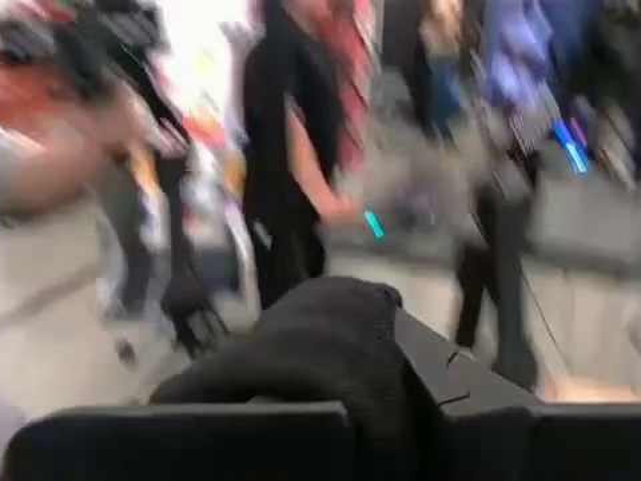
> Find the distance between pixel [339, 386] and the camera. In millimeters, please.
61 mm, roughly.
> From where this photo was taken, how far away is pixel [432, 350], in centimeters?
7.3 cm, roughly.
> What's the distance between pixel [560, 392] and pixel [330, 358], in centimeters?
approx 84.4 cm
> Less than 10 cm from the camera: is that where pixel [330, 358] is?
Yes
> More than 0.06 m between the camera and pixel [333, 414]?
No
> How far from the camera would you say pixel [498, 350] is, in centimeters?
Depth: 62.7 cm.
